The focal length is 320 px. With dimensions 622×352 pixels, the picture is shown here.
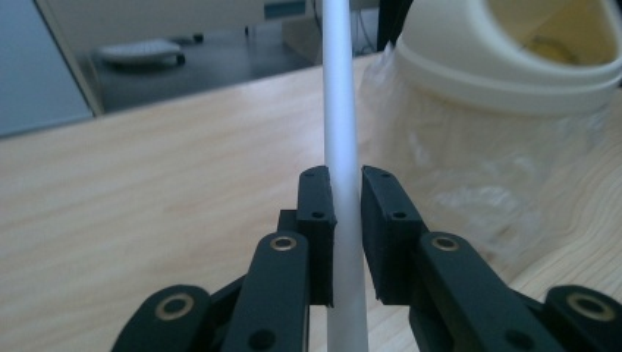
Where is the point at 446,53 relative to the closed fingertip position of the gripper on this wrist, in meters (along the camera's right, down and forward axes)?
(0.066, -0.076, 0.063)

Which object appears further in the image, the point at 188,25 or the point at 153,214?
the point at 188,25

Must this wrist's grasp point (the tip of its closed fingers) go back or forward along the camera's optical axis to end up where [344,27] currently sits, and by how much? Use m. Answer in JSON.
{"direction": "forward", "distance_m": 0.025}

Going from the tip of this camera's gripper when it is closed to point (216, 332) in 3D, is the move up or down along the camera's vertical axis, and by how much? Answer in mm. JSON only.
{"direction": "down", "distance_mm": 23}

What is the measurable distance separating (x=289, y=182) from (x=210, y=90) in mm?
1396

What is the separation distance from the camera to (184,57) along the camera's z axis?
175.1 cm

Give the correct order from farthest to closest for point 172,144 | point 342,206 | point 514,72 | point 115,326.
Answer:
point 172,144, point 115,326, point 514,72, point 342,206

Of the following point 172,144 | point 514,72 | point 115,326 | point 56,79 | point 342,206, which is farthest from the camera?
point 56,79

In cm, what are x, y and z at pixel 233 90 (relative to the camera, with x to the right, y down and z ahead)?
(-10.5, -11.7, 43.1)

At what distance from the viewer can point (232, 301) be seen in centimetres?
6.7

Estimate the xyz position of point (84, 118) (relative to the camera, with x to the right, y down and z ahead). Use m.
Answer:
(-0.901, -0.231, 1.254)

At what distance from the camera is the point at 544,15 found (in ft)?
0.708

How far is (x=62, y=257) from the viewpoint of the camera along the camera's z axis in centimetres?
23.6

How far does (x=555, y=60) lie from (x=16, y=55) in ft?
4.687

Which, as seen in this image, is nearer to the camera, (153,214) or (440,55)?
(440,55)

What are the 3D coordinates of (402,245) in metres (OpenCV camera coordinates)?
(0.022, 0.017, 0.078)

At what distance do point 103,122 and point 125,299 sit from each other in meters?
0.238

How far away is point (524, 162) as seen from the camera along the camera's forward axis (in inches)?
7.61

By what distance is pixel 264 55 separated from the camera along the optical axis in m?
1.868

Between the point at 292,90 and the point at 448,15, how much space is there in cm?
28.7

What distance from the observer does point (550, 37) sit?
0.759ft

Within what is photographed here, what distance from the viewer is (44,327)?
19.9 cm

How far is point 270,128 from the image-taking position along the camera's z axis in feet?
1.210

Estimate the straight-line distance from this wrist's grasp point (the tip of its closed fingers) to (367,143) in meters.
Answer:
0.252

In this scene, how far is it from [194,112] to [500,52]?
12.97 inches

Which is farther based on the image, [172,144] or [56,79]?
[56,79]

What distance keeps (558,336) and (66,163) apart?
385 millimetres
